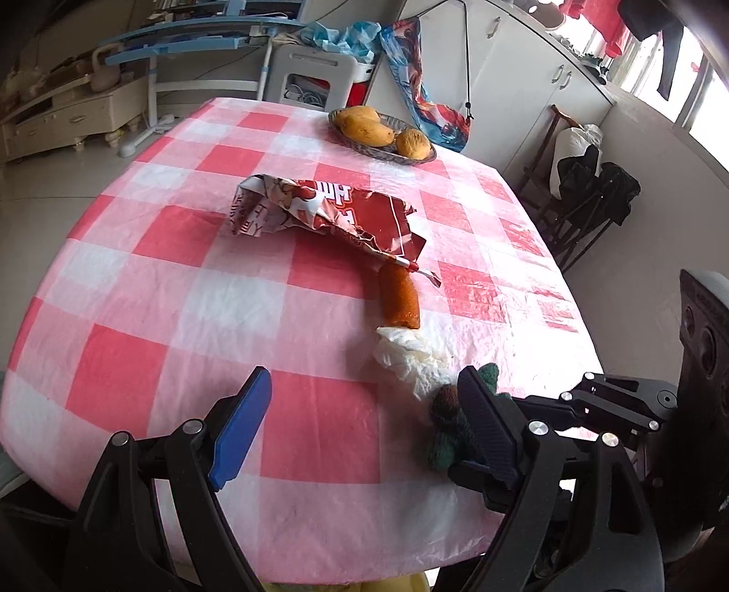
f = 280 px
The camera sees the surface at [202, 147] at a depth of 22.5 centimeters.
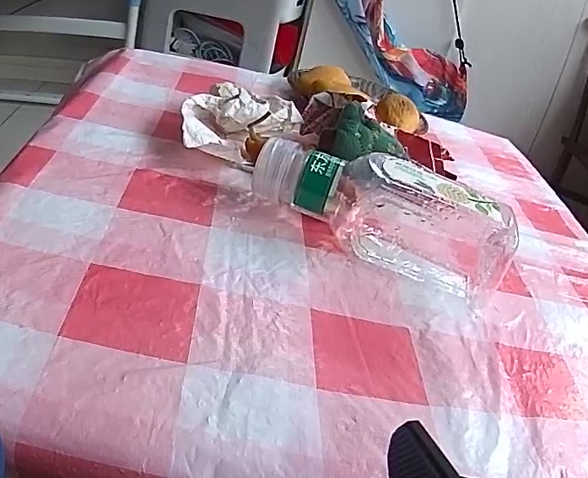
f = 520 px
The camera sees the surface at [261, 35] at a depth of 121.5 centimeters.
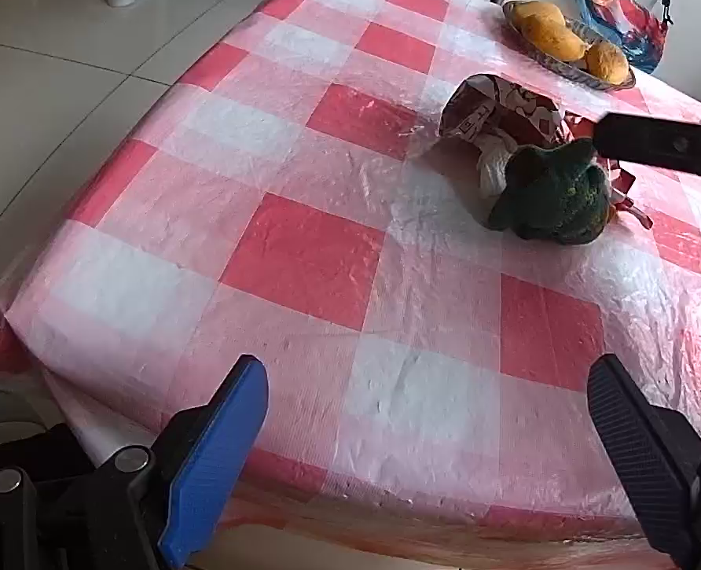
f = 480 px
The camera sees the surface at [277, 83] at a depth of 26.2 centimeters.
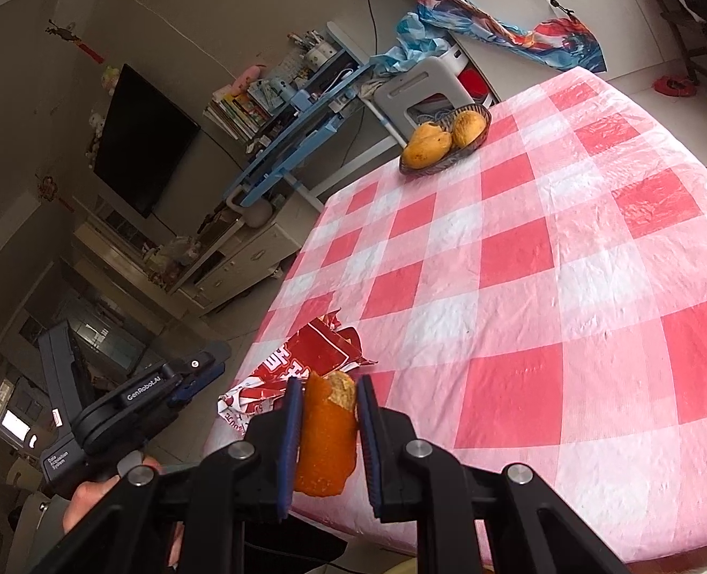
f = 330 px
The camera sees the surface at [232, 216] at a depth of 173.0 centimeters.
